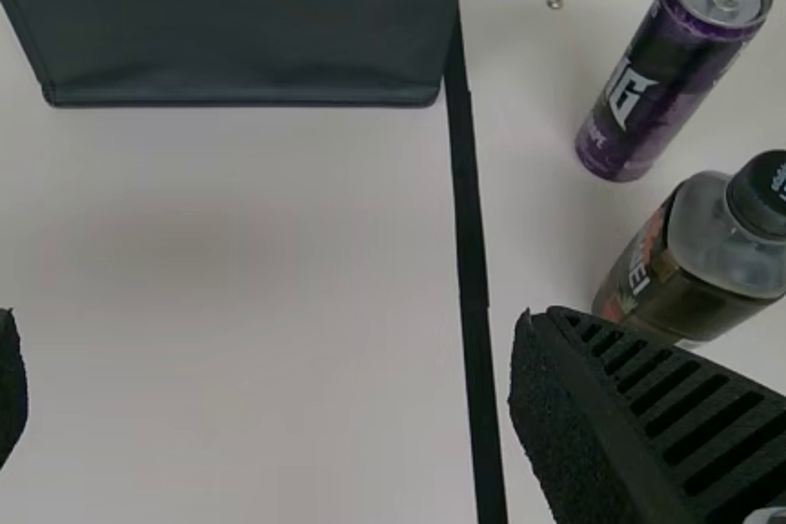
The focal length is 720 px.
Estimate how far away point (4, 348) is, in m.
0.107
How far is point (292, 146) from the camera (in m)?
0.520
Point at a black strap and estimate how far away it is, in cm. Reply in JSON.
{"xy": [466, 184], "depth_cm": 50.9}
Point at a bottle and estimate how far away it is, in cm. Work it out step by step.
Pixel: (715, 255)
Edges: (662, 205), (781, 298)
Span in the image = √((781 − 662)² + (298 − 205)²) = 151 px
Actual span ≈ 7.2 cm
Distance = focal length × actual span / span in the image = 720 × 7.2 / 151 = 34.3 cm
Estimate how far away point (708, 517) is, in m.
0.070
